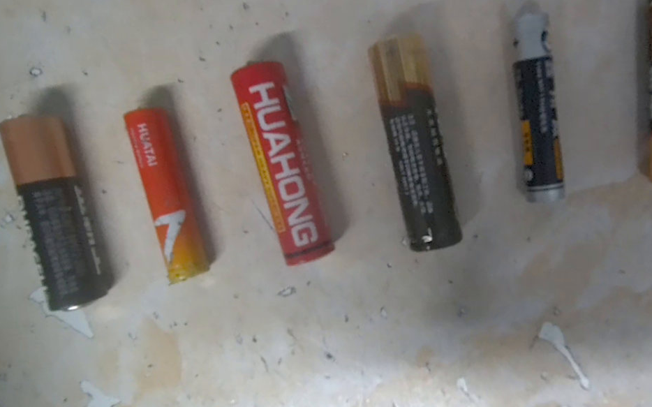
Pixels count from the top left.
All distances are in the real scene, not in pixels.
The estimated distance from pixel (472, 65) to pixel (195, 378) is 11.3 cm.
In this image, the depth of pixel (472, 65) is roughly 11.9 cm.
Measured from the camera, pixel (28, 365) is 15.3 cm away.
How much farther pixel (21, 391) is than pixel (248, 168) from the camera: 2.1 cm.
